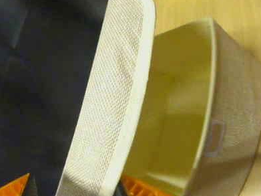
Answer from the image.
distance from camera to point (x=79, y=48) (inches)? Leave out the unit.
36.4
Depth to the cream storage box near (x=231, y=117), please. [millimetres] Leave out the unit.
205
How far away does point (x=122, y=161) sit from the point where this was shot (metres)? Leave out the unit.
0.125
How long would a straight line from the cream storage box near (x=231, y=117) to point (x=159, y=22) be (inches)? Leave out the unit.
17.5
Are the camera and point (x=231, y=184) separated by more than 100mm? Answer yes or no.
Yes
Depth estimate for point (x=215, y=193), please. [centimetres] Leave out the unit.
20.6
